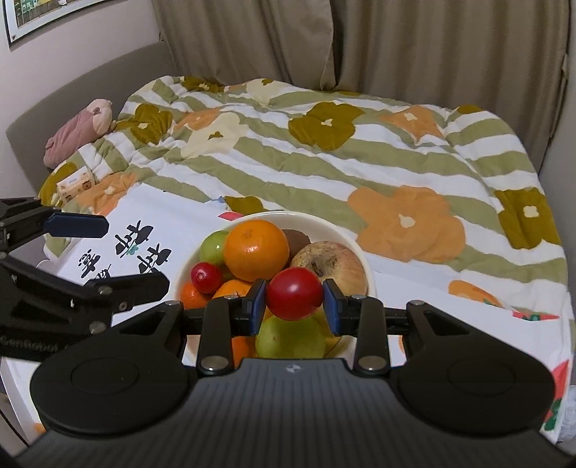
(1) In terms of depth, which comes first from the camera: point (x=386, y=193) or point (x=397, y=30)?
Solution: point (x=386, y=193)
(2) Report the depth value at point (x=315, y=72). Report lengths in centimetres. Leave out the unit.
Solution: 102.6
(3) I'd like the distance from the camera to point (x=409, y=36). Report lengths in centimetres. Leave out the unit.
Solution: 83.3
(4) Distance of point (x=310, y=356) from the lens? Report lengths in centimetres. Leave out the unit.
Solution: 17.7
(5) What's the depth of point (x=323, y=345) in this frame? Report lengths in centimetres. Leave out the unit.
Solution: 18.6
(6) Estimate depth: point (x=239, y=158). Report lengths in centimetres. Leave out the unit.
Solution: 79.7
